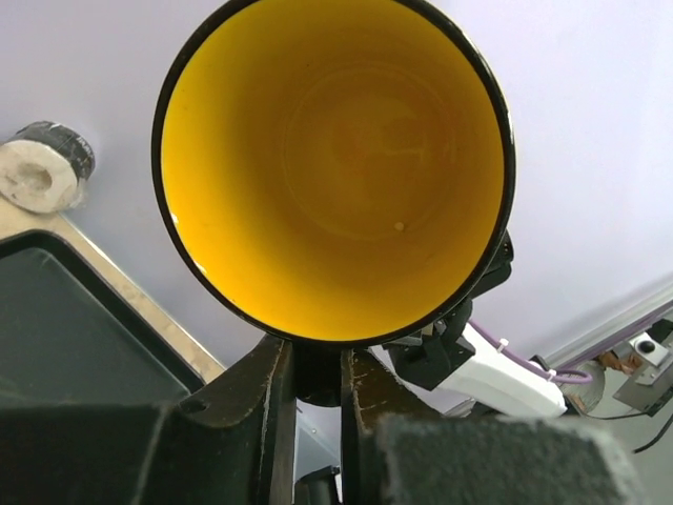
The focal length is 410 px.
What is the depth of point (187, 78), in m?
0.098
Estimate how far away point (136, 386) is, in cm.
54.6
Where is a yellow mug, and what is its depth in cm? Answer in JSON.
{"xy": [332, 142], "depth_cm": 16.1}
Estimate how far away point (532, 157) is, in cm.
65.4
